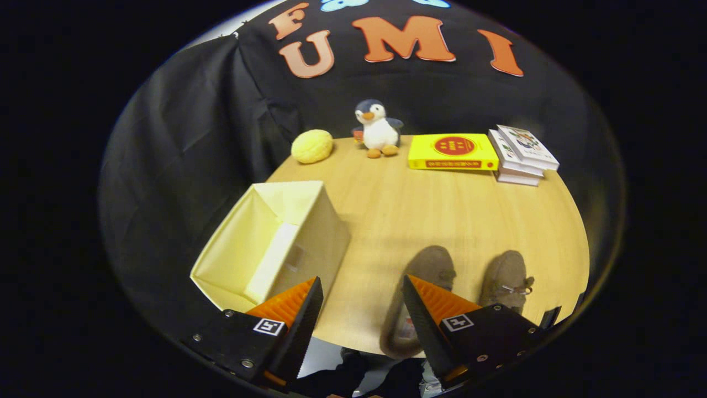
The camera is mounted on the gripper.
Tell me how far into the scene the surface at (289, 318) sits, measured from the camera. 3.0 in.
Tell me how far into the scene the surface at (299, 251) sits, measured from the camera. 9.2 in.
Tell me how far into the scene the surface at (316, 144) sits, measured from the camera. 24.9 in.
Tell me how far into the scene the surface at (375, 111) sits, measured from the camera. 20.6 in.
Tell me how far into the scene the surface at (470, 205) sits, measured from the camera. 15.3 in.
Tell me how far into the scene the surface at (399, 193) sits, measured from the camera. 18.6 in.
